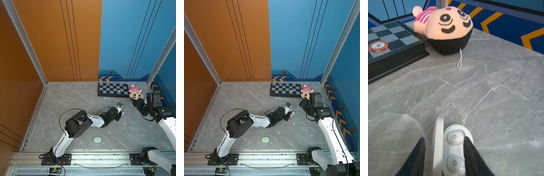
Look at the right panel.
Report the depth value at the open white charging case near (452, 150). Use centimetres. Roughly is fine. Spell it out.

Twelve centimetres.

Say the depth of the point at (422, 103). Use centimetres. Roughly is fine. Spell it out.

Seventeen centimetres.

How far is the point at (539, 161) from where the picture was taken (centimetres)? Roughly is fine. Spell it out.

Fifteen centimetres.

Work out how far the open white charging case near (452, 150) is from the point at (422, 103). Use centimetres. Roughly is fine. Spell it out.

Nine centimetres.

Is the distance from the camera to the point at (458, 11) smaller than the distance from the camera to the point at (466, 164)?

No.

